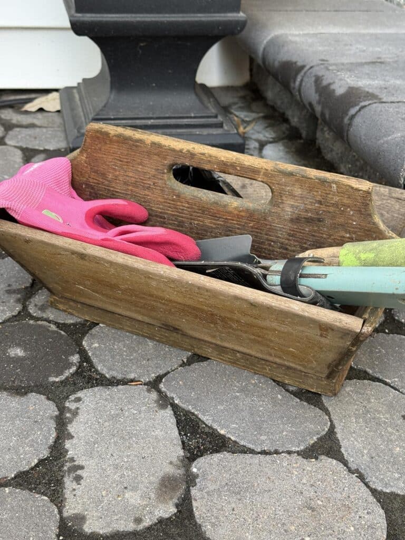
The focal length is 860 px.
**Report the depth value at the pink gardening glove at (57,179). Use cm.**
92.6 cm.

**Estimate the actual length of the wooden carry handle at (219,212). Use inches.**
13.8 in.

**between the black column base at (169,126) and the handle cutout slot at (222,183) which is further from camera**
The black column base.

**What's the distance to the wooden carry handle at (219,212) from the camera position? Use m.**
0.931 m.

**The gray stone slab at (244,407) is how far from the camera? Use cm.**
83.2 cm.

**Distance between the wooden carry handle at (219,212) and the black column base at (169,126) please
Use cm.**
35.6 cm.

